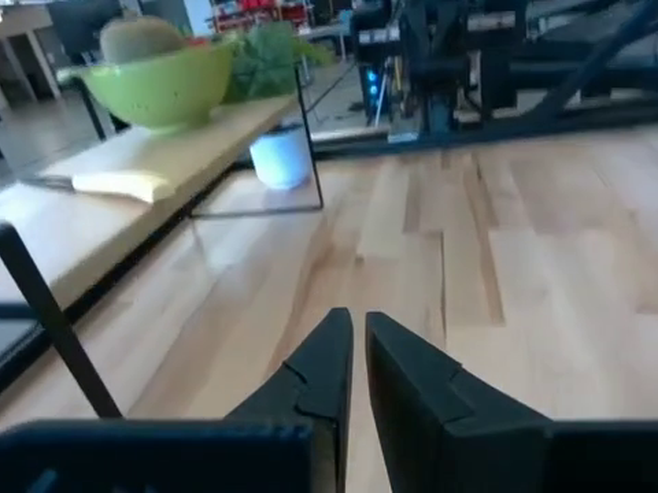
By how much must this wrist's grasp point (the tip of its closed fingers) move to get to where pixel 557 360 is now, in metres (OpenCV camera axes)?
(0.118, 0.043, 0.136)

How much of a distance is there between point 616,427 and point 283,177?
20.09 inches

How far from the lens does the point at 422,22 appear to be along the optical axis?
630mm

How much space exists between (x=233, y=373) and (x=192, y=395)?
29 millimetres

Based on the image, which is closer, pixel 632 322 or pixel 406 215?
pixel 632 322

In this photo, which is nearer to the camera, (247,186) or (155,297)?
(155,297)

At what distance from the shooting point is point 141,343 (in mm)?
335

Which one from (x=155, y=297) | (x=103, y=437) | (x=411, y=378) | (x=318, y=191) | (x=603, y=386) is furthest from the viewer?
(x=318, y=191)

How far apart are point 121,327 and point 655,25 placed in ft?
2.47

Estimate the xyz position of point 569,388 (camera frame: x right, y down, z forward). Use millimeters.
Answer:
(125, 74, 232)

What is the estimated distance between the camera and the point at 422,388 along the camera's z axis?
2.65 inches

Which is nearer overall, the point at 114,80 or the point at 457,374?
the point at 457,374

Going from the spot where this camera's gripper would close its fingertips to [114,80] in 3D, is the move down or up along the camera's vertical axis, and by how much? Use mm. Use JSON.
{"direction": "up", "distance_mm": 174}

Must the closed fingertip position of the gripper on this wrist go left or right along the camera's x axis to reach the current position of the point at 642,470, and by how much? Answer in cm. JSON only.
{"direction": "right", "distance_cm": 1.9}

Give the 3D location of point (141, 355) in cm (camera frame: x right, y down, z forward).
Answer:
(-13.9, 8.1, 32.3)

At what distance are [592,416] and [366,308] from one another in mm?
145

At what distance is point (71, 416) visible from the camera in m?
0.29

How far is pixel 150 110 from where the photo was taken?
1.408 feet

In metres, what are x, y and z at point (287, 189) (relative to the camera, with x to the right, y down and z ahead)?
(-0.050, -0.067, 0.526)

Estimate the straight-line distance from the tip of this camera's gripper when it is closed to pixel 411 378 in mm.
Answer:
39

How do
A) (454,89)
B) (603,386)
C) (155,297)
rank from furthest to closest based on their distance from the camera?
(454,89)
(155,297)
(603,386)

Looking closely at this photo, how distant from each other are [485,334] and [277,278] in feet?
0.56

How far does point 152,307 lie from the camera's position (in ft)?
1.23

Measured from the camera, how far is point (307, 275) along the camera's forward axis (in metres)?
0.36

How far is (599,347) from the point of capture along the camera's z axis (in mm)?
247

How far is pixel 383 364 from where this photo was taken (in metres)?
0.09

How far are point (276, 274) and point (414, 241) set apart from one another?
0.385ft
